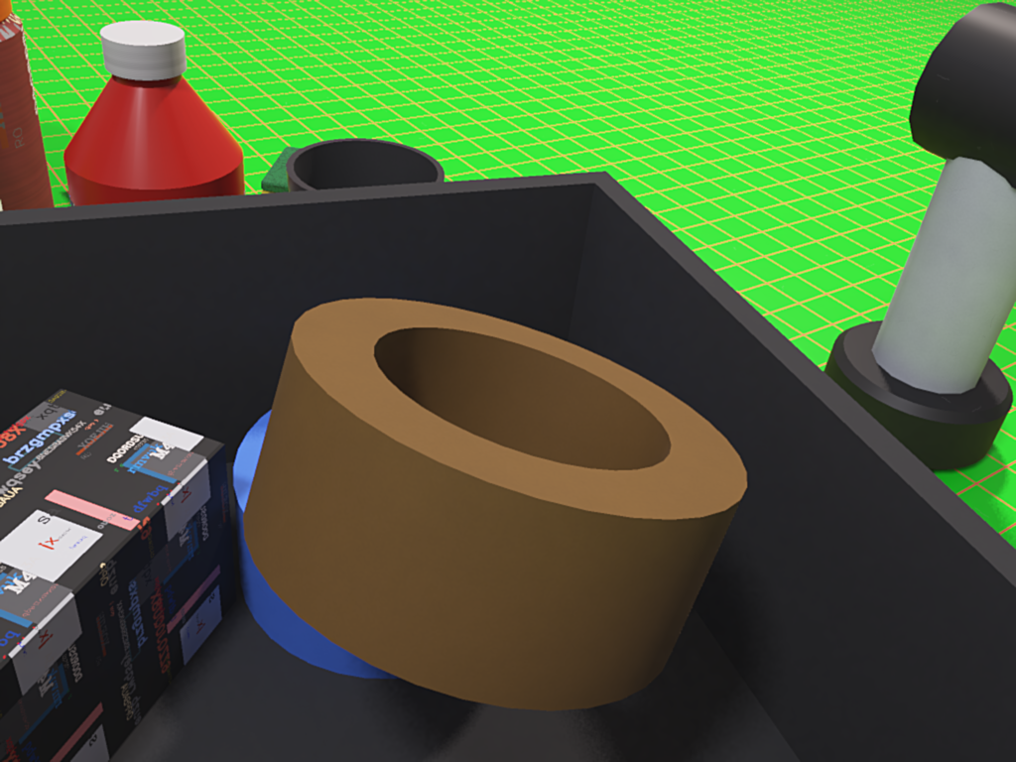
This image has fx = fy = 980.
Query: Give me the direct distance from the spot at pixel (599, 460) to the spot at pixel (641, 562). In millimeters, please. Just the number.
Result: 75
Query: Roughly how much farther back than the spot at pixel (641, 562) is the spot at pixel (490, 264)? In millimeters, please. Just the number.
Result: 206
Query: What's the depth of the spot at pixel (614, 513) in this frame? In millimeters, please. Just the number.
Result: 190
Query: Which of the spot at pixel (599, 460) and the spot at pixel (575, 27) is at the front, depth-wise?
Result: spot at pixel (599, 460)
Query: which one is more distant the spot at pixel (635, 698) or the spot at pixel (131, 493)
Result: spot at pixel (635, 698)
